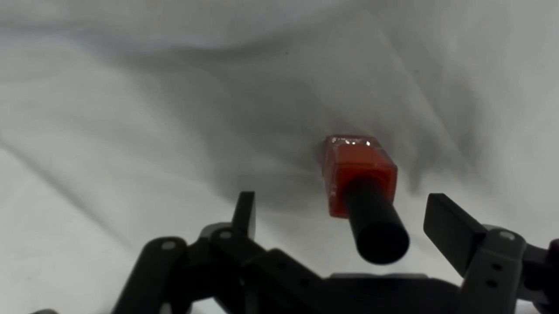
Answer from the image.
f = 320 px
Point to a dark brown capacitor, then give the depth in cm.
No dark brown capacitor in view, so I can't say.
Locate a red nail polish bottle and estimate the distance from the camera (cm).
(x=360, y=174), 13.7 cm
